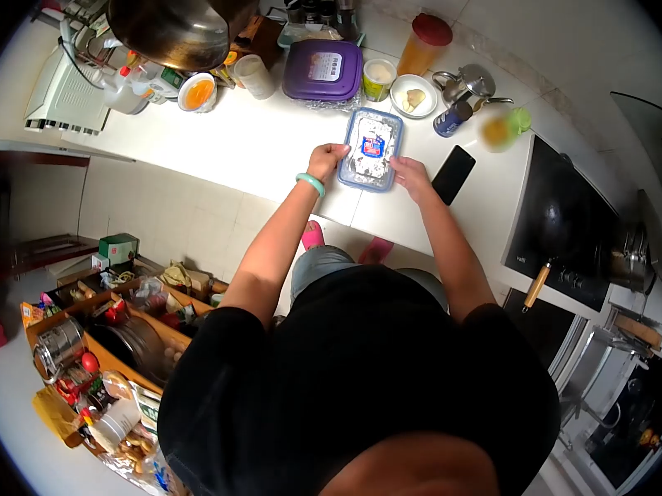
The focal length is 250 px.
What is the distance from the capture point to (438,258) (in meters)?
0.446

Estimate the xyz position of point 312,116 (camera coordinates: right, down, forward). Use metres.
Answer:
(-0.050, -0.343, 0.599)

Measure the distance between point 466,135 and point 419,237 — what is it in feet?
1.264

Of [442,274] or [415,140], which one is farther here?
[415,140]

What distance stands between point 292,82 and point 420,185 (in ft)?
1.194

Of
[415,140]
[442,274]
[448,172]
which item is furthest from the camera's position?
[448,172]

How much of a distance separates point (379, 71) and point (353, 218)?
15.07 inches

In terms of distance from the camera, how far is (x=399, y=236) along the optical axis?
0.638m

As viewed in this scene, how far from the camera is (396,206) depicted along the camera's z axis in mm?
626

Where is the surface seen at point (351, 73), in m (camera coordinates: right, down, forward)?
(0.044, -0.399, 0.476)

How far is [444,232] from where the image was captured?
17.29 inches

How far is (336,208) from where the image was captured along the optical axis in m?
0.632

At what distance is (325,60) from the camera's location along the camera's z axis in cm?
46.8

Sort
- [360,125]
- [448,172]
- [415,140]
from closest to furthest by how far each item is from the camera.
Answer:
[360,125] → [415,140] → [448,172]

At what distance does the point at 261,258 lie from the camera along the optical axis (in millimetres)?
388

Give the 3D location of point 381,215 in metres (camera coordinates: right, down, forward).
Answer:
(0.127, -0.083, 0.629)

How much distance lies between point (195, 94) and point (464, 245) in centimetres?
76.7

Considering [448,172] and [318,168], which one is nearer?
[318,168]

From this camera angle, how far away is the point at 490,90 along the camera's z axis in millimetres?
448

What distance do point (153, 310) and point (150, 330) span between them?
18.2cm

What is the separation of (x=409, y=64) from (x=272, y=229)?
1.821 ft

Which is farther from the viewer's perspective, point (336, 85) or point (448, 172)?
point (448, 172)

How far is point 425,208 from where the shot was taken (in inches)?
18.96
